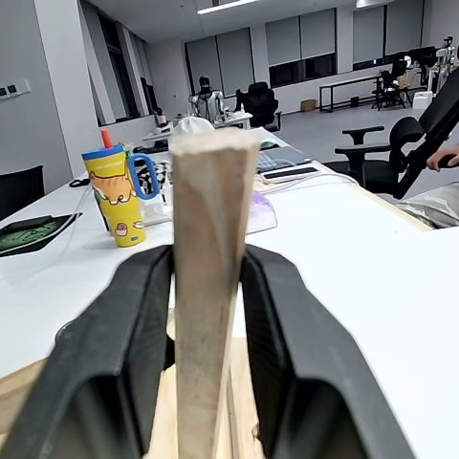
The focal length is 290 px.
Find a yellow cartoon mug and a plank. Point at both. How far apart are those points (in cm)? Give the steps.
Yellow cartoon mug: pixel (111, 171), depth ≈ 56.6 cm
Plank: pixel (215, 162), depth ≈ 7.7 cm
Difference in the image plane ≈ 21.1 cm
Depth difference = 56.6 - 7.7 = 48.9 cm
Distance = √(difference in the image plane² + depth difference²) = √(21.1² + 48.9²) = 53.3 cm
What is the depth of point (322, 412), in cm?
5.4
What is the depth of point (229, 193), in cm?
8.1
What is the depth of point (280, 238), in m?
0.53
